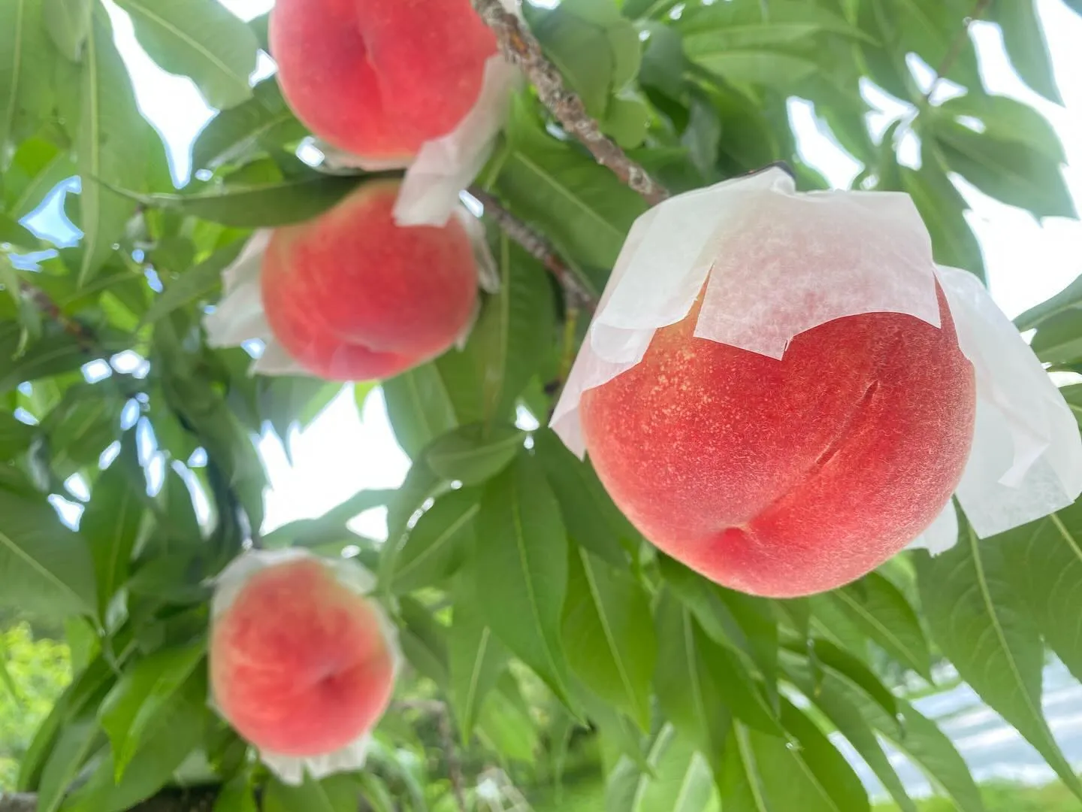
Input: Distance of the peach located at (788, 446) from the lens? A rough figure will do.
Output: 27 centimeters
Input: Please tell me the depth of the green leaf located at (525, 570) as seen from the camera. A rough figure will do.
Output: 36 centimeters
Input: What distance is the narrow pointed leaf located at (106, 145) from the camera at? A rough figure will do.
Output: 39 centimeters
